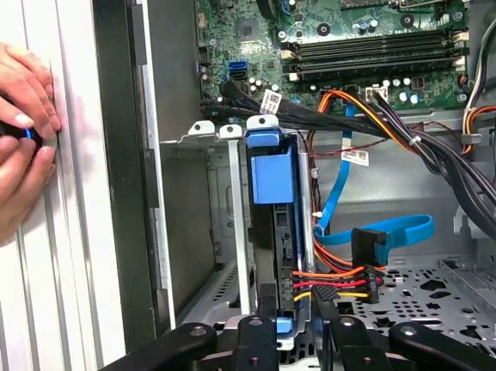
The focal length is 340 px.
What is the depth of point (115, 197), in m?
0.179
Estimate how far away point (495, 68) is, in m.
0.306
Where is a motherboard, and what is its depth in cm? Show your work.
Pixel: (296, 27)
Endpoints: (199, 34), (467, 34)
Size in the image = 467 - 199 = 268 px
Actual size ≈ 23.9 cm
Distance = focal length × actual size / size in the image = 340 × 23.9 / 268 = 30.3 cm
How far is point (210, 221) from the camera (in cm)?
34.3
